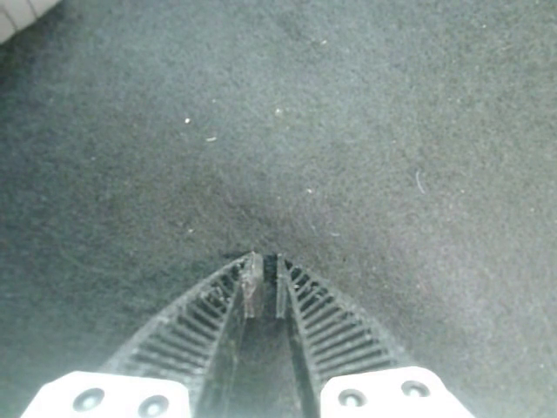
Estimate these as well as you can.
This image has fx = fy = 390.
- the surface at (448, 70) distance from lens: 15.6 cm
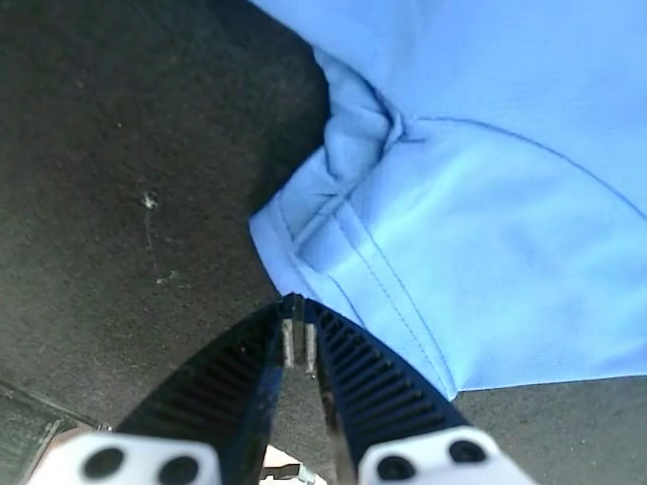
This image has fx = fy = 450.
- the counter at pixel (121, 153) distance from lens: 13.4 cm
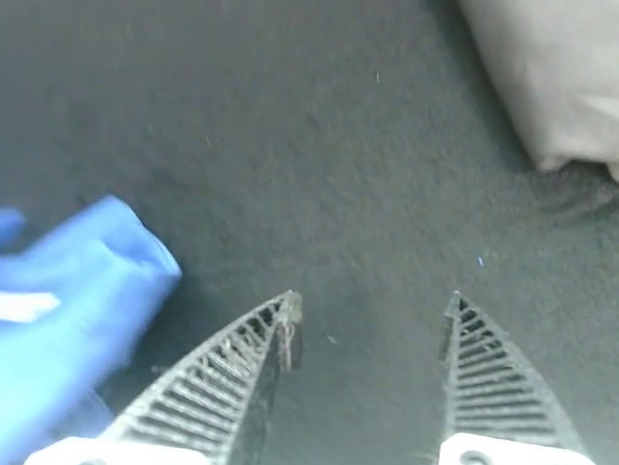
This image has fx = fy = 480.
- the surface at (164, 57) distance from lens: 26.4 cm
